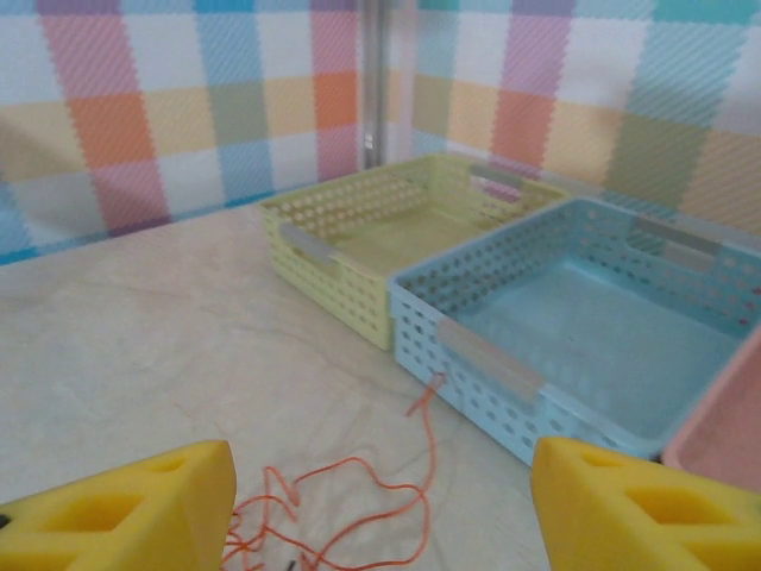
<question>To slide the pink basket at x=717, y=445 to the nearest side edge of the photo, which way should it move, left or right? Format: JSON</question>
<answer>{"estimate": "right"}</answer>
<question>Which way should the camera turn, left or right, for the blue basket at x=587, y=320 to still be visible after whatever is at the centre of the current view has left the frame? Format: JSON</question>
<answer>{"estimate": "right"}</answer>
